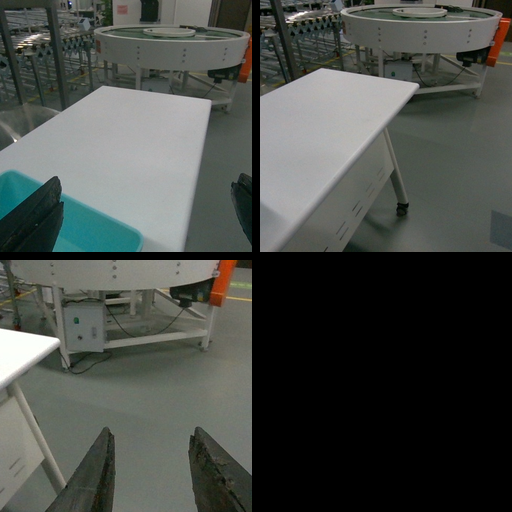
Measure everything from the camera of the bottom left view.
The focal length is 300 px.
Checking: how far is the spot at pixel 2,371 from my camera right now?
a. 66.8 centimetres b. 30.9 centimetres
a

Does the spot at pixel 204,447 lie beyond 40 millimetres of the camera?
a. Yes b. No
a

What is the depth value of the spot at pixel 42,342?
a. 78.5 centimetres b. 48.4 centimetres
a

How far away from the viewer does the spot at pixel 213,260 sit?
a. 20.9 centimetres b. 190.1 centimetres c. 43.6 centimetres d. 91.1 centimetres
b

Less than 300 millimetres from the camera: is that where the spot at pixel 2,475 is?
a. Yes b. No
b

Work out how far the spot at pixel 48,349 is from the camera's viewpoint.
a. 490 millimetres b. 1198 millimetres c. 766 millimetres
c

